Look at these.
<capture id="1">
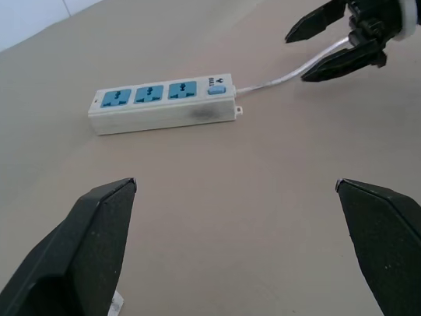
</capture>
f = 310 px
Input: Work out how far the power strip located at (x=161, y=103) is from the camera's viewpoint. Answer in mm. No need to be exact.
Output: 354
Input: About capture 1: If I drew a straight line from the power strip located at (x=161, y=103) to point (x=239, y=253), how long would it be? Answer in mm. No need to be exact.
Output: 194
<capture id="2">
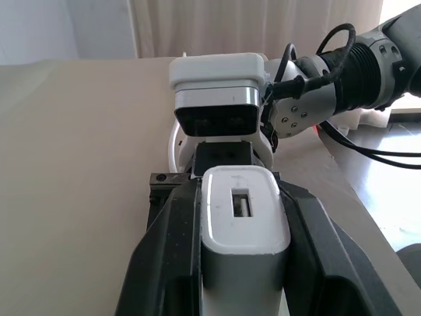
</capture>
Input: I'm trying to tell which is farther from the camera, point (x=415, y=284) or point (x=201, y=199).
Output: point (x=415, y=284)
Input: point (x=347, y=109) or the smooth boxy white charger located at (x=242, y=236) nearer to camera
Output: smooth boxy white charger located at (x=242, y=236)
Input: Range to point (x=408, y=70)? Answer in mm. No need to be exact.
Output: 261
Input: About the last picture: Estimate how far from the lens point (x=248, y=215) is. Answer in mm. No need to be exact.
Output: 81
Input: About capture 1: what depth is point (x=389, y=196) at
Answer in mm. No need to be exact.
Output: 77
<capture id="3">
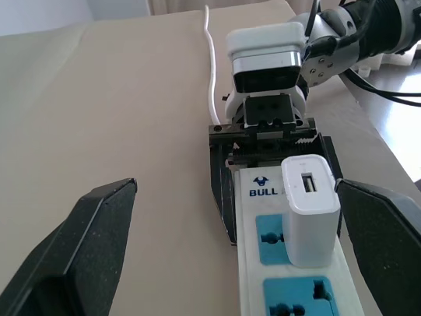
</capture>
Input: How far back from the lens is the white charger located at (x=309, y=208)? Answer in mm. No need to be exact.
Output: 145
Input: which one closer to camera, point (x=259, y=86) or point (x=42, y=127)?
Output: point (x=259, y=86)
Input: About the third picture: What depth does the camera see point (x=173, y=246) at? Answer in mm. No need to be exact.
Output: 229
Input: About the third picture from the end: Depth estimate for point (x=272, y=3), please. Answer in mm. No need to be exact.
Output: 601
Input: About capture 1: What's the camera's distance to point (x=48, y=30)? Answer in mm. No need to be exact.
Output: 666
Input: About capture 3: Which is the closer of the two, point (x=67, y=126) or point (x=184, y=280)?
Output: point (x=184, y=280)
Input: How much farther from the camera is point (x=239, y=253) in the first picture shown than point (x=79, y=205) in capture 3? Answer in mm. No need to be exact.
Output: 168
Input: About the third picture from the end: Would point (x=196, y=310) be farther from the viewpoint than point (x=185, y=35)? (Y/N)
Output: N
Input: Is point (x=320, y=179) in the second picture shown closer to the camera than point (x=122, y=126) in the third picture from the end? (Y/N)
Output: Y
